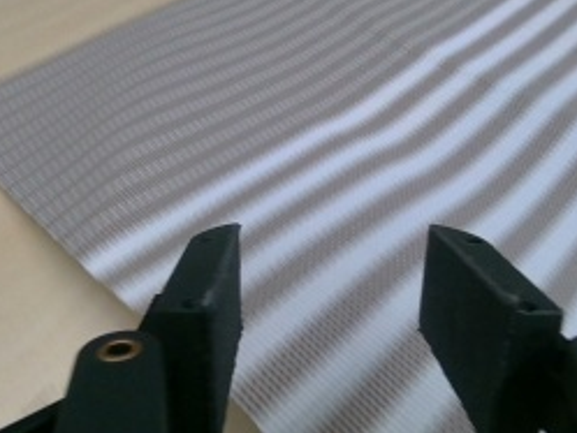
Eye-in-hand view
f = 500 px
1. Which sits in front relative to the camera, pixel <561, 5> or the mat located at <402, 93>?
the mat located at <402, 93>
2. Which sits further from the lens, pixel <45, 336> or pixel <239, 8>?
pixel <239, 8>
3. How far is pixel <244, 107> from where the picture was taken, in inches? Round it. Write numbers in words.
ten inches
